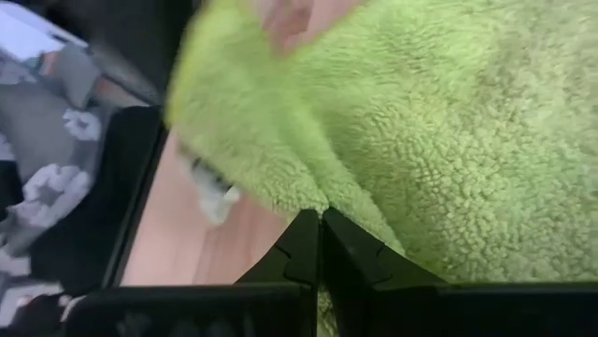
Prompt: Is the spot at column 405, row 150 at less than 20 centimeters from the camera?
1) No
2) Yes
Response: 2

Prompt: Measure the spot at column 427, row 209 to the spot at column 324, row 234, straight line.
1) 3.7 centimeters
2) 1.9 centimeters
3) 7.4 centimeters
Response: 1

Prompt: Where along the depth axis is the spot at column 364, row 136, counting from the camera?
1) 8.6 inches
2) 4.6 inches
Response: 2

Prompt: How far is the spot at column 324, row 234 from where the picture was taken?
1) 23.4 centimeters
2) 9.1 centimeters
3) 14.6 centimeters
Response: 2

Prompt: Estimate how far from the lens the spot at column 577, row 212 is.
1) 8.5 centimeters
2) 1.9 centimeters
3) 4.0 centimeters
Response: 1

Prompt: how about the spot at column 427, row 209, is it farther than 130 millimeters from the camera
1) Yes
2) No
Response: 2

